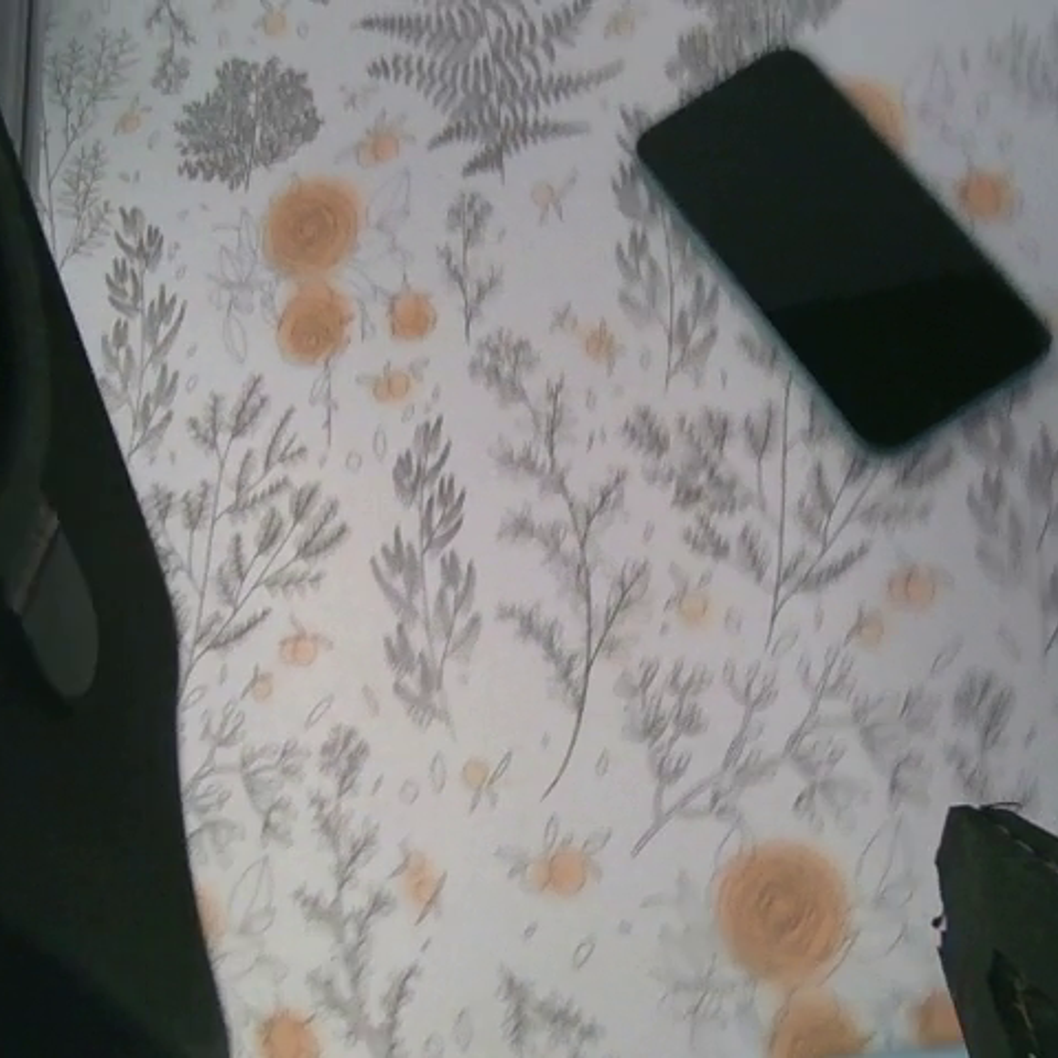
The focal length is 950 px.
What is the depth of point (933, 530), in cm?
29.5
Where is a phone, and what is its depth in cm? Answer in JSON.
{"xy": [902, 318], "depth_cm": 30.1}
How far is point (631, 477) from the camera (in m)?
0.318
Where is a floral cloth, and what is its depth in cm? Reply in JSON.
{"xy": [622, 649], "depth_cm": 30.7}
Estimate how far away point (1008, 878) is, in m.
0.081
